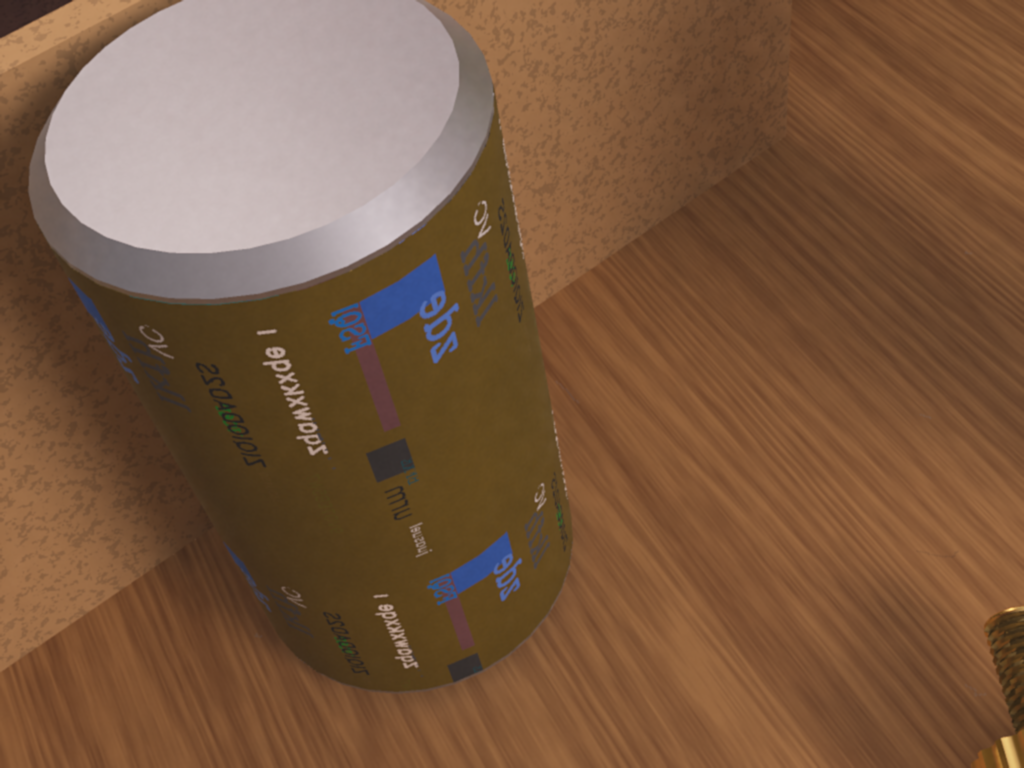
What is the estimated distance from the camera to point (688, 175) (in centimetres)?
31.9

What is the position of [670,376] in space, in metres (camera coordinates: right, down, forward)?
(0.036, -0.002, 0.293)

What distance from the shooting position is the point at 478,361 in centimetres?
19.1

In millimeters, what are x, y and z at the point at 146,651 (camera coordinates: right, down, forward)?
(-75, 55, 267)

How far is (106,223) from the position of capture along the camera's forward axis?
0.544 feet

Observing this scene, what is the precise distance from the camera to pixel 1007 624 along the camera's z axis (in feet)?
0.741

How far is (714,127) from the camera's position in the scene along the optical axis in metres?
0.315

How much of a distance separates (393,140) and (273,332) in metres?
0.029

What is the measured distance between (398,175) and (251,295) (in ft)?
0.079

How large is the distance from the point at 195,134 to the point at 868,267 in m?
0.182

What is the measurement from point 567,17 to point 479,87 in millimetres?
92

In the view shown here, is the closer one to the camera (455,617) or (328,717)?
(455,617)

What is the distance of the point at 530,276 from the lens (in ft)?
0.994

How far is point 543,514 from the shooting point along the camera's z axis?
0.770ft

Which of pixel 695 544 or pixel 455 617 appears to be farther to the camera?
pixel 695 544

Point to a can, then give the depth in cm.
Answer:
(325, 318), 16.6 cm

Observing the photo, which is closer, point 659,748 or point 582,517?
point 659,748

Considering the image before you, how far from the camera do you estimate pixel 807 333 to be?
295 millimetres
